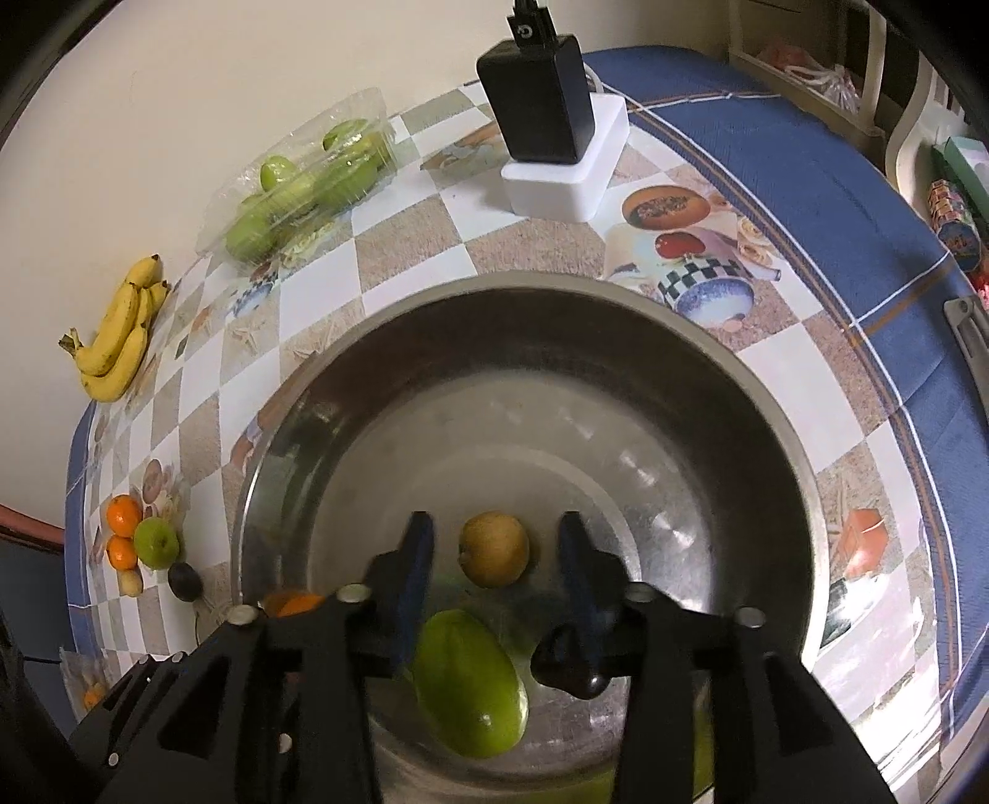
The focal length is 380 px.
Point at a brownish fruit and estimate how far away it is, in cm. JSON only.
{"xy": [495, 549], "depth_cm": 11.9}
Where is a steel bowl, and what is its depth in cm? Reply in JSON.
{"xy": [767, 396], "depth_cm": 9.7}
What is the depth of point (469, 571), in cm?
12.3
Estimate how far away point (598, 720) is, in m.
0.109
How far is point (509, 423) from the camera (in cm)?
15.5
